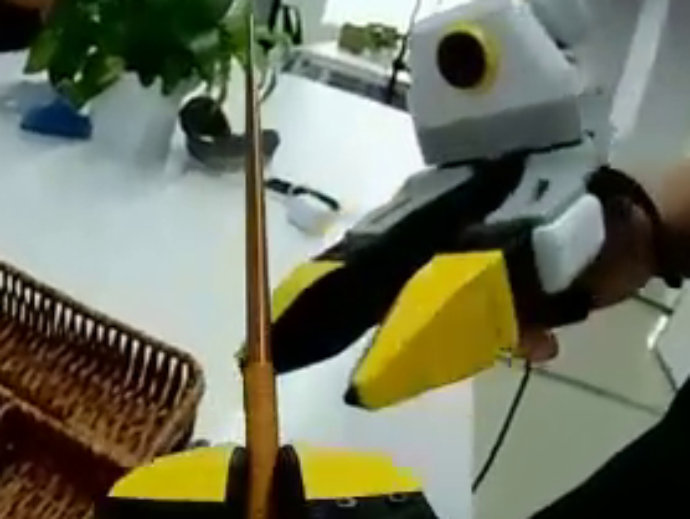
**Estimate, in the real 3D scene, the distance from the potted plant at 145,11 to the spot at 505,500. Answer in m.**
1.47 m

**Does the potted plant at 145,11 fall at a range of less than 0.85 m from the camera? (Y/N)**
Y

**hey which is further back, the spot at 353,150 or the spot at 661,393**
The spot at 661,393

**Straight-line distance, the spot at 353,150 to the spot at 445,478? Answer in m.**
0.87 m

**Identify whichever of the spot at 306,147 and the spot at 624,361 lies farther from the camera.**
The spot at 624,361

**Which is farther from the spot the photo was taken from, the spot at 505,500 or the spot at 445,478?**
The spot at 505,500

